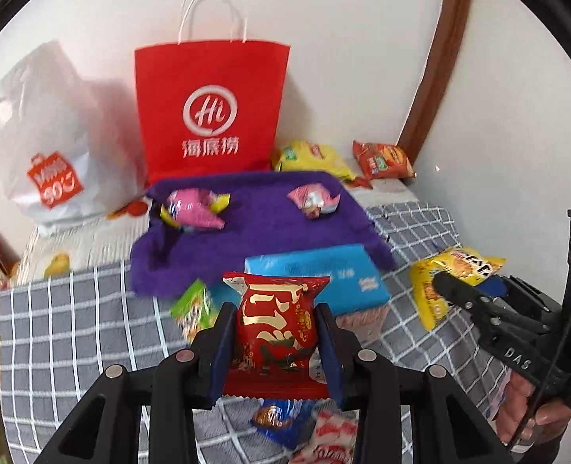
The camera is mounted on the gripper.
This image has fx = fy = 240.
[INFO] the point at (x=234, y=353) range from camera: 9.3 cm
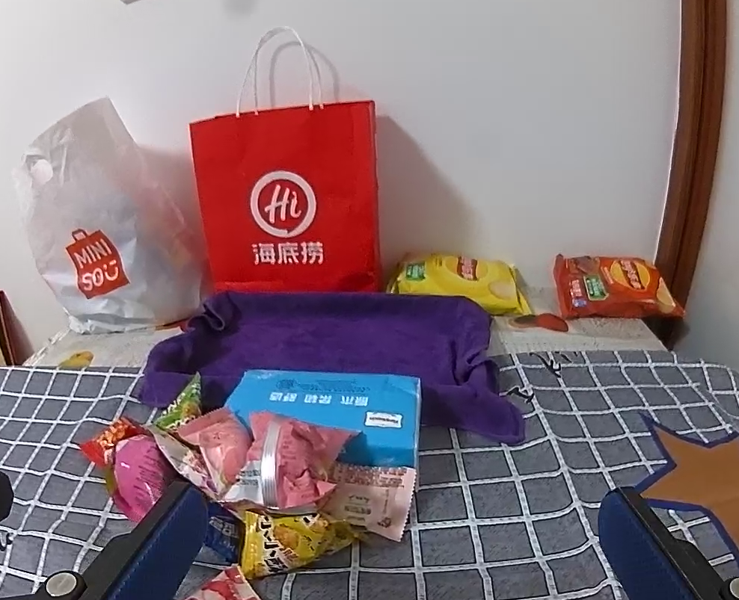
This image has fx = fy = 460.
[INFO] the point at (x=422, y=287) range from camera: 59.4 cm
